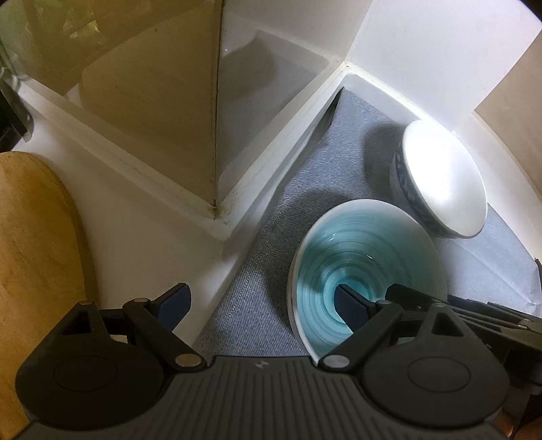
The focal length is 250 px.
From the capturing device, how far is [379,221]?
0.556ft

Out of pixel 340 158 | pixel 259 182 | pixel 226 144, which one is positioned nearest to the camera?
pixel 226 144

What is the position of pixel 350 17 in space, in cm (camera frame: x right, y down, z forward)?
(6.1, -15.0, 12.7)

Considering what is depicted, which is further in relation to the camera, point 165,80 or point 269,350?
point 269,350

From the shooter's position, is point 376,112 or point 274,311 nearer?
point 274,311

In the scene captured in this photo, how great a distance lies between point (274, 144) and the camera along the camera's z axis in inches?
6.36

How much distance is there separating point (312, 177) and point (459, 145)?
170 mm

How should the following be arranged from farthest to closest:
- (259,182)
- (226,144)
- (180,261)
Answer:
(180,261) → (259,182) → (226,144)

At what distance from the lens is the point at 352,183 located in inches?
8.50

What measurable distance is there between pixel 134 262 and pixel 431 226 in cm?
23.7

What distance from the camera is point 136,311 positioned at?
0.08 m

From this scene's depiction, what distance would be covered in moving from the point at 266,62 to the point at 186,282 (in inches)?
5.87

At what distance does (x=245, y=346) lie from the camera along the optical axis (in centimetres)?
16.1

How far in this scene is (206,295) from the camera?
171 millimetres

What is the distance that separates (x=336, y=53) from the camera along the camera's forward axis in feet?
0.55

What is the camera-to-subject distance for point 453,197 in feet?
0.69

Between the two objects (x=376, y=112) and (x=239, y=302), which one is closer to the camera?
(x=239, y=302)

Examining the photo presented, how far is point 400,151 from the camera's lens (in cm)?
18.0

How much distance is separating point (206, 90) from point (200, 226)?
86mm

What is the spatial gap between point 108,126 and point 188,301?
11.5 centimetres

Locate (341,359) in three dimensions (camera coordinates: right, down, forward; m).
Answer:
(0.021, 0.037, 0.060)

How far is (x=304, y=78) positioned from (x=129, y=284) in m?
0.19

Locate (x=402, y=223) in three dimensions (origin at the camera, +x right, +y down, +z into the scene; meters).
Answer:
(0.101, -0.001, 0.166)
